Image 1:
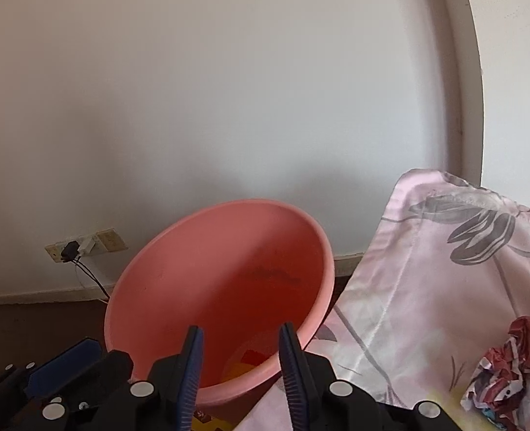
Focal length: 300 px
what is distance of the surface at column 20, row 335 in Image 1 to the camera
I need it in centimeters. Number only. 113.9
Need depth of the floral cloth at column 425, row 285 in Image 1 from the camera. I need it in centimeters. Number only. 21.7
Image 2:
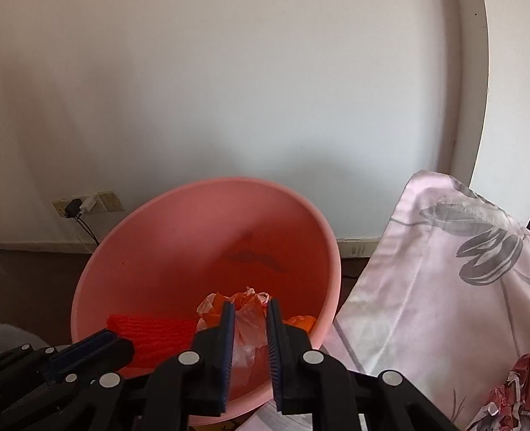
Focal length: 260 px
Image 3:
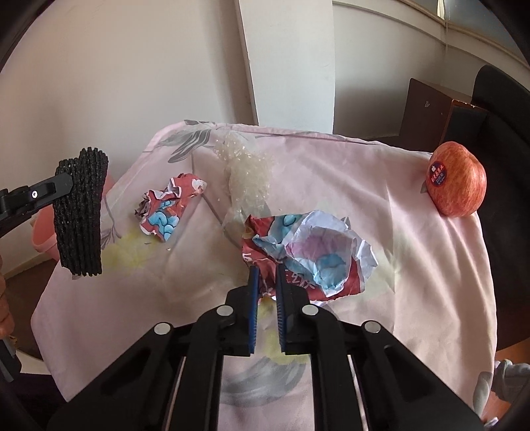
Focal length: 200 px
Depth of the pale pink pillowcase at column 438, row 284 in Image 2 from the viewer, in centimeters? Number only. 16.4
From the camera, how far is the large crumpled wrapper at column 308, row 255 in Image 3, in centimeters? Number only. 13.3
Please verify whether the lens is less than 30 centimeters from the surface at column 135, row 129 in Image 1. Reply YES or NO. NO
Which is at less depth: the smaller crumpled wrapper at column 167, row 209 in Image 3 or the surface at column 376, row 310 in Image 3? surface at column 376, row 310 in Image 3
